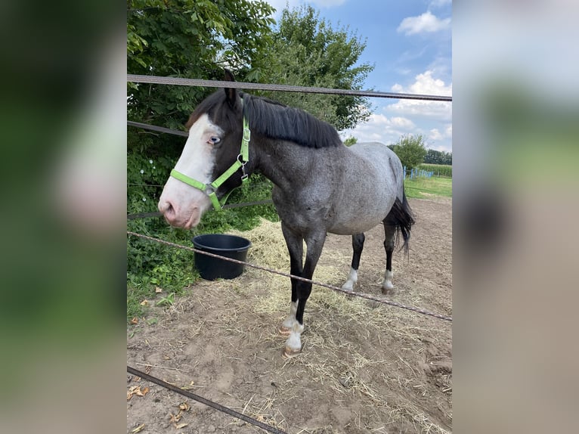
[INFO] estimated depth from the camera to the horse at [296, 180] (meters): 1.90
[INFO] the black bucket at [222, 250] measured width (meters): 0.47
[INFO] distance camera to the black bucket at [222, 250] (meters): 2.77
